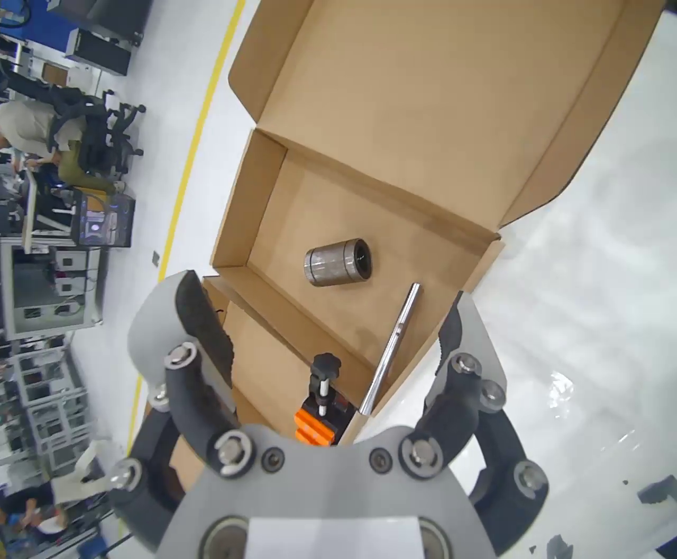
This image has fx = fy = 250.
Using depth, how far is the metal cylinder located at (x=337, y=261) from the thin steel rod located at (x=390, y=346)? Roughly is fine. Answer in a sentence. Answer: Between the metal cylinder and the thin steel rod, the distance is 11 centimeters.
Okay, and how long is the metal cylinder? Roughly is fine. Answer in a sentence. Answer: The object referred to as the metal cylinder is roughly 8 centimeters long.
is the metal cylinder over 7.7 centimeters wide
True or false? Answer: False
